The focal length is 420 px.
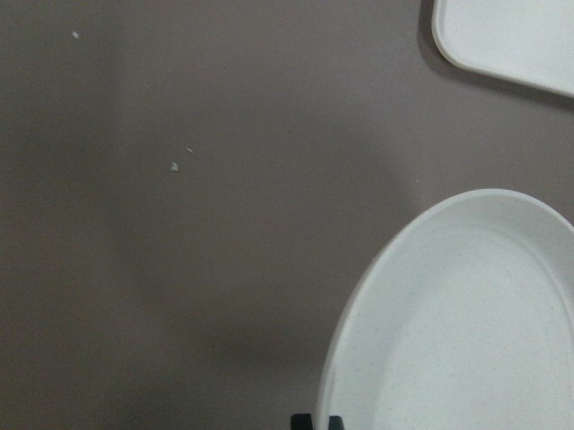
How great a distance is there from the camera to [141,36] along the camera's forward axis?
279mm

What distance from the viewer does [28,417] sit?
261 mm

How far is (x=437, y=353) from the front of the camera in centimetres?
18.4

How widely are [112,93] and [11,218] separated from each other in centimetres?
10.1

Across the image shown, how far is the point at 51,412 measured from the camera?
0.868 ft

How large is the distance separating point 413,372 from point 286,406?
0.151m

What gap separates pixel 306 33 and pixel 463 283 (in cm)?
21.3

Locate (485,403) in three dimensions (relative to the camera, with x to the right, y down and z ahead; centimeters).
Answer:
(9.2, 8.6, 19.3)

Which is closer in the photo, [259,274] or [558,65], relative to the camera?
[259,274]

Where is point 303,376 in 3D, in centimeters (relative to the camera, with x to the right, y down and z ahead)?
(1.2, 11.6, 30.5)

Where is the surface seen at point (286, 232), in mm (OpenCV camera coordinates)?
(-1, 11, 303)

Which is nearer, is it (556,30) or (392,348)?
(392,348)

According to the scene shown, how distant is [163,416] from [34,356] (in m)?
0.091

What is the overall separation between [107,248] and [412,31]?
0.914 feet

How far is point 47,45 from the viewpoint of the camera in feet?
0.871

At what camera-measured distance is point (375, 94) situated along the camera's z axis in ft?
1.051

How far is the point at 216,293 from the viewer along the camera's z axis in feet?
0.953

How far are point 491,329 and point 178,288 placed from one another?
0.629 feet

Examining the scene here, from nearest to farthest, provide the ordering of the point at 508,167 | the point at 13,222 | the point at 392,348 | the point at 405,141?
the point at 392,348 < the point at 13,222 < the point at 405,141 < the point at 508,167

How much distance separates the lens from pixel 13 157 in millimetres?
260

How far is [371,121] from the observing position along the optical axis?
31.9 cm

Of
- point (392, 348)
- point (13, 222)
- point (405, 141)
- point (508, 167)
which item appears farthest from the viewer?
point (508, 167)

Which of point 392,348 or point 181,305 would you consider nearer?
point 392,348
